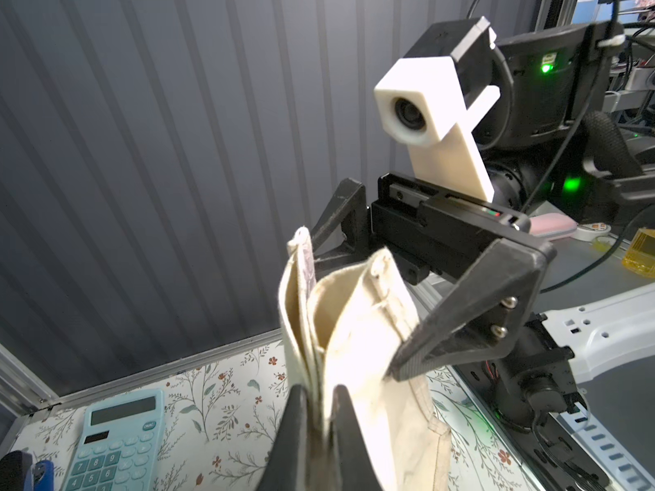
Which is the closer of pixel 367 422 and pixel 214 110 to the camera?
pixel 367 422

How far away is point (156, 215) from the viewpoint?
1.378 feet

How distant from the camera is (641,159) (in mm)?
198

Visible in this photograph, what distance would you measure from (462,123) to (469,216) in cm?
4.8

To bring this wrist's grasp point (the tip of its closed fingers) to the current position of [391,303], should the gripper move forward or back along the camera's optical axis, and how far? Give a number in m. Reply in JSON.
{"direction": "forward", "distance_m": 0.018}

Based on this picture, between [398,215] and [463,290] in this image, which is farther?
[398,215]

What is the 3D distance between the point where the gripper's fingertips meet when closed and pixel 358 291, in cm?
3.9

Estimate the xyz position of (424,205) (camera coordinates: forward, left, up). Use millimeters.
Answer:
(173, -60, 23)

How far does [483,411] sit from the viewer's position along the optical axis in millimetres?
417

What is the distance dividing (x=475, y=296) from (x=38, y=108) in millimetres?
490

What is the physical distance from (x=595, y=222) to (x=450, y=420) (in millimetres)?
326

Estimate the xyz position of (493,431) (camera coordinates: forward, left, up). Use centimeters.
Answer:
(39.4, -23.2, -24.4)

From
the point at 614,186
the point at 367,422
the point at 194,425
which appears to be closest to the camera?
the point at 367,422

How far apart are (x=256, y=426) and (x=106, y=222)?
0.369m

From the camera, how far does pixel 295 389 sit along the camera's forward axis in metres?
0.090

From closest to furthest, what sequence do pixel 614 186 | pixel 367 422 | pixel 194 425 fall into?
pixel 367 422, pixel 614 186, pixel 194 425

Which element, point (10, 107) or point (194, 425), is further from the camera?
point (194, 425)

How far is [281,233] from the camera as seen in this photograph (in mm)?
507

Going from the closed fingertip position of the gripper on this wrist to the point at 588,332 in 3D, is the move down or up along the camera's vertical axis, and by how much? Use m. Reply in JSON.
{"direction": "down", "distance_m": 0.039}

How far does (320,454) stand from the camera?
0.259ft

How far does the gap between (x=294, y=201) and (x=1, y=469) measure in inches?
20.79

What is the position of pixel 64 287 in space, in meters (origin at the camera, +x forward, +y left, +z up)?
(0.426, 0.423, -0.064)

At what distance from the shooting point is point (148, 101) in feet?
1.149

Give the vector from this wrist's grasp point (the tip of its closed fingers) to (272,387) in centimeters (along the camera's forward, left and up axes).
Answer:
(37.2, 9.2, -17.7)

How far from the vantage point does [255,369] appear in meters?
0.498

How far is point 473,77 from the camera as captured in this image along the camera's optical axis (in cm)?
12.8
